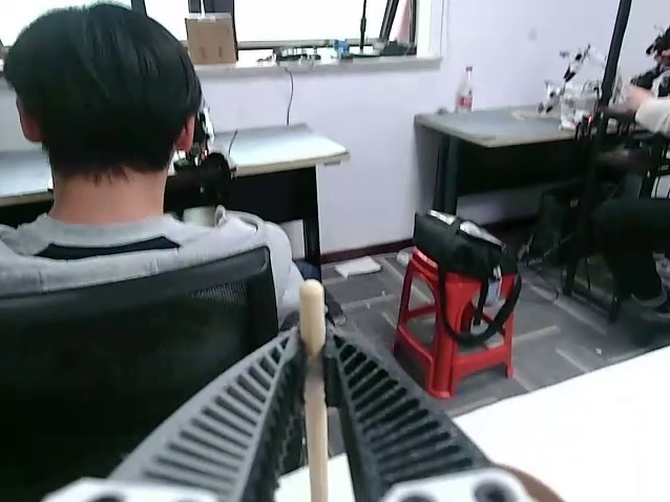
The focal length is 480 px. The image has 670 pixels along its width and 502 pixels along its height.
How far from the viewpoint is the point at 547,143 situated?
2499 millimetres

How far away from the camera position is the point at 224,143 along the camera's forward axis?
5.995ft

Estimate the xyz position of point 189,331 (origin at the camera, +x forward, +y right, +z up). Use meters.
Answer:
(0.506, -0.155, -0.085)

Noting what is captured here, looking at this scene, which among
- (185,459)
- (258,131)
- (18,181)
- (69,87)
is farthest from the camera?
(258,131)

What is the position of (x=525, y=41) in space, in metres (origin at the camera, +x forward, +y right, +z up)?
(2.483, 0.984, 1.083)

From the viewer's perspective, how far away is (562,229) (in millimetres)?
2251

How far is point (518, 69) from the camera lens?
2.528 meters

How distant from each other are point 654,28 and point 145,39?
2.999 metres

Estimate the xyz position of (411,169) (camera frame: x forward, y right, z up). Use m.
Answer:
(2.501, 0.399, 0.426)

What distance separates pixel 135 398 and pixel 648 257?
1.833m

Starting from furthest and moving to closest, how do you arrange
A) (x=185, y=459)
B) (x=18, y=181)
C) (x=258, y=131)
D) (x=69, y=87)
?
(x=258, y=131) > (x=18, y=181) > (x=69, y=87) > (x=185, y=459)

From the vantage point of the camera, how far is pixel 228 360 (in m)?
0.549

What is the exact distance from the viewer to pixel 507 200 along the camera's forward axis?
2633 millimetres

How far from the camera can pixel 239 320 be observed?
53.6 centimetres

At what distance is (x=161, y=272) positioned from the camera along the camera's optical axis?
472mm

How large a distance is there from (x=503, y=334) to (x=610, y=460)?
1.149 meters

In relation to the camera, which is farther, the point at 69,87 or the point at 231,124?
the point at 231,124

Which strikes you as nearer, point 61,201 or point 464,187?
point 61,201

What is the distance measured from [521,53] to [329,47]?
3.362 ft

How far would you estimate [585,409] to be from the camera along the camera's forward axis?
1.777ft

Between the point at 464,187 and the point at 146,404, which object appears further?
the point at 464,187

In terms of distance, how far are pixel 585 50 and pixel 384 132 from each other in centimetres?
118.2

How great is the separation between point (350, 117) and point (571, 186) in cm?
113.2
